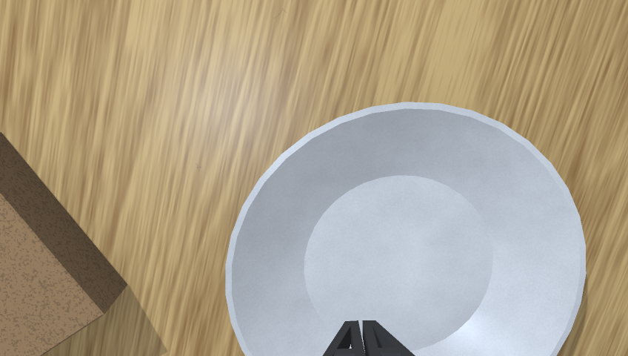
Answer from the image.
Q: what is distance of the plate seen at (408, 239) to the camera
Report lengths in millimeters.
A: 260
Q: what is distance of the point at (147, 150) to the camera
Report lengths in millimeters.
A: 250
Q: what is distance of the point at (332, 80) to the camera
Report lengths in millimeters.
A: 244
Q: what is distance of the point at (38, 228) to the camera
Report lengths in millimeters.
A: 228
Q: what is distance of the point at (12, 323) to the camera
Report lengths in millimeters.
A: 233
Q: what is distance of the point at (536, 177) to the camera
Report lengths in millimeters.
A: 237
